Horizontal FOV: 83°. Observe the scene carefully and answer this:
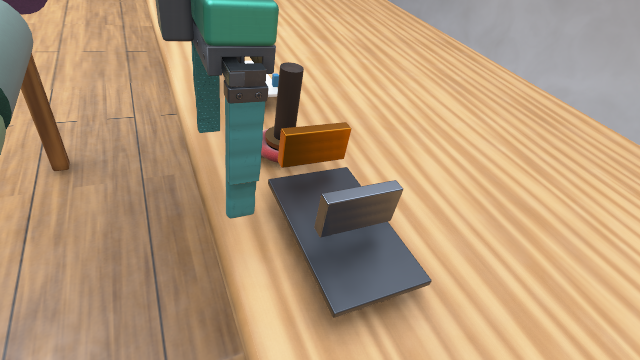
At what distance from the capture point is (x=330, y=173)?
54.7cm

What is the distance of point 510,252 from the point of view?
1.759 feet

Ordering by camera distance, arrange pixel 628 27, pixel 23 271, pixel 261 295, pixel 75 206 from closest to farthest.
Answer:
pixel 261 295
pixel 23 271
pixel 75 206
pixel 628 27

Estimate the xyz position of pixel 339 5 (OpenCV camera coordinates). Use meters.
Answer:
(0.079, -0.710, 1.472)

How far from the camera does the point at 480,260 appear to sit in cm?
51.4

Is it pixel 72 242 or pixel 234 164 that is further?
pixel 72 242

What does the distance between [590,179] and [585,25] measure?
2804 mm

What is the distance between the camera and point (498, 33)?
3457 mm

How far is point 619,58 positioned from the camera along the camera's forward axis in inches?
103.23

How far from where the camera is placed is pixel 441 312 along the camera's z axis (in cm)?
43.8

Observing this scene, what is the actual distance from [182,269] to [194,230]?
18.3 cm

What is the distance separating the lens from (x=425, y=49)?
121.1 cm

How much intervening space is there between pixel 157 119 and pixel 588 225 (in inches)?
75.58

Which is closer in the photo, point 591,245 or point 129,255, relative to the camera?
point 591,245

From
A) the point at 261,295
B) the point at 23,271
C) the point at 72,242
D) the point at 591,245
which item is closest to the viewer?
the point at 261,295

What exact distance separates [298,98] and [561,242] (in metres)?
0.473

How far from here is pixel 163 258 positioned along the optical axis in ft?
4.233

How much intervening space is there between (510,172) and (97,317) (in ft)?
3.928

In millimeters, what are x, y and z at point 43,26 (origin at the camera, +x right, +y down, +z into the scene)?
(-1987, -1103, 2599)

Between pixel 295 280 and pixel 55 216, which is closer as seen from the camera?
pixel 295 280

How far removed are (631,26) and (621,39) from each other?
93 mm

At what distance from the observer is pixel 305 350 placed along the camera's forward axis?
0.376 metres

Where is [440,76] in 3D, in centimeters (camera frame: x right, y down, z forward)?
(34.7, -29.8, 104.2)
